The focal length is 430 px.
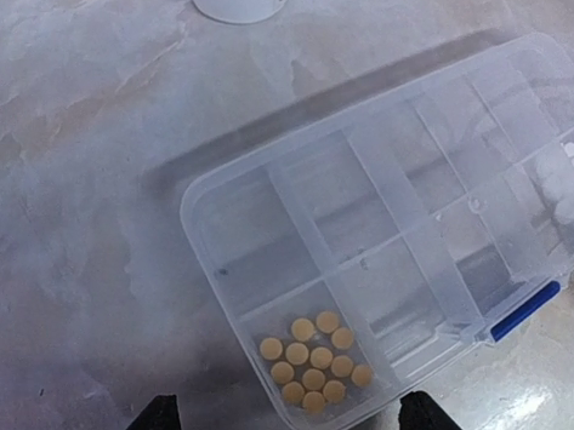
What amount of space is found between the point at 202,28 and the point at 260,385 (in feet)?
0.360

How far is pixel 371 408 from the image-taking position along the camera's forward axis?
0.106m

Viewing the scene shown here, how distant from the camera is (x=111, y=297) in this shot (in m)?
0.108

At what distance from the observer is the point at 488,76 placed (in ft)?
0.419

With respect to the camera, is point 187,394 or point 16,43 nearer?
point 187,394

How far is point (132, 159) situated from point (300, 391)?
0.260 feet

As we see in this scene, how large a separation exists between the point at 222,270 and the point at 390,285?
4.5 cm

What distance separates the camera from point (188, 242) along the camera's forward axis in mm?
113

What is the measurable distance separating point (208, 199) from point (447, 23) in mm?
105

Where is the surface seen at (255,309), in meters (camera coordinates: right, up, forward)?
(-0.008, -0.025, 0.110)

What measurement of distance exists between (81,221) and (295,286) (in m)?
0.063

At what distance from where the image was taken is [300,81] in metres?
0.127

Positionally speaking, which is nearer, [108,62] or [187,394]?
[187,394]

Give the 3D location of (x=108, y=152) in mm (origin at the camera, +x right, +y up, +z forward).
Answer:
(-52, 18, 117)

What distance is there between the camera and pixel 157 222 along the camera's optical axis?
0.114 m

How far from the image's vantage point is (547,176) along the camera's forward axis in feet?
0.382

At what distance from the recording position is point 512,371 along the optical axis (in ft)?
0.363

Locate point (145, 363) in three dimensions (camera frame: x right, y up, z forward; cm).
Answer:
(-3.7, -4.0, 10.5)

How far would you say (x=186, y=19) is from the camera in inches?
5.09
